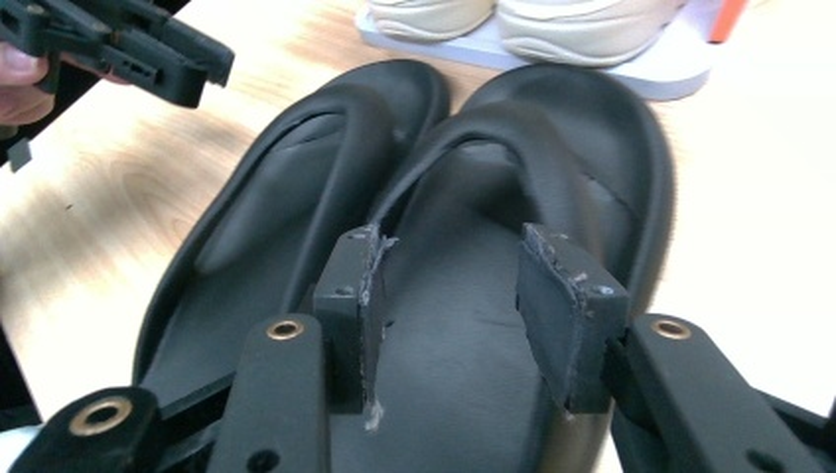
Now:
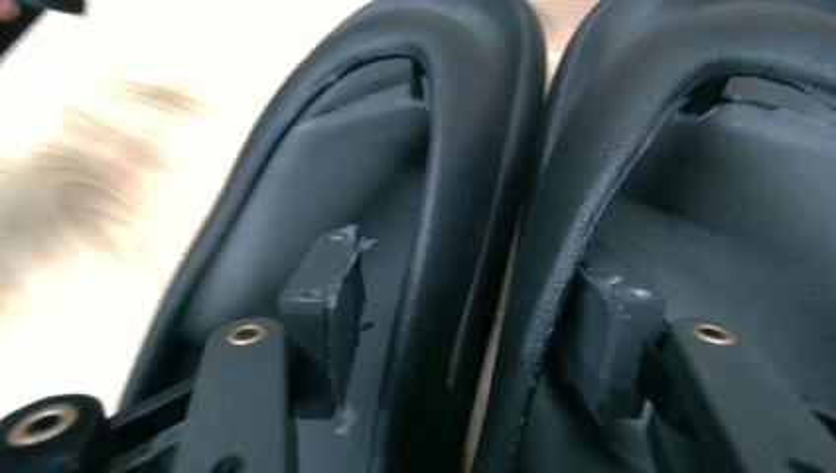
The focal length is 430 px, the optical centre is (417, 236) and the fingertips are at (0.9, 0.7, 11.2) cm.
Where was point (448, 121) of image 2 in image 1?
[347, 157]
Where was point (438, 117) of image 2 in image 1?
[341, 154]
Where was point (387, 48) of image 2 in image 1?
[330, 108]
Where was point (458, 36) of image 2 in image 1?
[367, 104]
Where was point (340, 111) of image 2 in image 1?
[318, 140]
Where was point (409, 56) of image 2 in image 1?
[341, 114]
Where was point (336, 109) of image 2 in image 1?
[316, 138]
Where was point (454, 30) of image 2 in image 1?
[367, 101]
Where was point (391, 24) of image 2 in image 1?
[335, 94]
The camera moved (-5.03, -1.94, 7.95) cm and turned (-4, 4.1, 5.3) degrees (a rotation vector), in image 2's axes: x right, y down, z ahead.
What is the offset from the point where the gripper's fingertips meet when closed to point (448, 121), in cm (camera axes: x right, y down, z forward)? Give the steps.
Same point in image 1: (347, 157)
Lens distortion: small
With the camera's turn undone = (347, 157) rotated by (4, -4.1, -5.3) degrees = (305, 133)
Disparity in x = 305 − 448 = -143 px
Pixels from centre = 305 − 417 = -112 px
Depth = (focal length × move right − pixels from centre × move ahead) / disparity = (430 × (-5.03) − (-112) × 7.95) / (-143) = (-2162.9 − (-890.4)) / (-143) = -1272.5 / (-143) = 8.9 cm
Right of the camera = (x − centre x) × depth / focal length = (448 − 417) × 8.9 / 430 = 0.6 cm
Down from the camera = (y − centre y) × depth / focal length = (121 − 236) × 8.9 / 430 = -2.4 cm
From the fingertips = (right, down, depth) − fingertips = (0.6, -2.4, 8.9) − (0.9, 0.7, 11.2) = (-0.3, -3.1, -2.3) cm
Would the fingertips close on that exact spot? no
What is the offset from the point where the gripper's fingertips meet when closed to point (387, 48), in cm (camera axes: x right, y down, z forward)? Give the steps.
Same point in image 1: (330, 108)
Lens distortion: small
With the camera's turn undone = (330, 108) rotated by (4, -4.1, -5.3) degrees = (282, 82)
Disparity in x = 282 − 387 = -105 px
Pixels from centre = 282 − 417 = -135 px
Depth = (focal length × move right − pixels from centre × move ahead) / disparity = (430 × (-5.03) − (-135) × 7.95) / (-105) = (-2162.9 − (-1073.25)) / (-105) = -1089.65 / (-105) = 10.4 cm
Right of the camera = (x − centre x) × depth / focal length = (387 − 417) × 10.4 / 430 = -0.7 cm
Down from the camera = (y − centre y) × depth / focal length = (48 − 236) × 10.4 / 430 = -4.5 cm
From the fingertips = (right, down, depth) − fingertips = (-0.7, -4.5, 10.4) − (0.9, 0.7, 11.2) = (-1.6, -5.2, -0.8) cm
Would the fingertips close on that exact spot? no
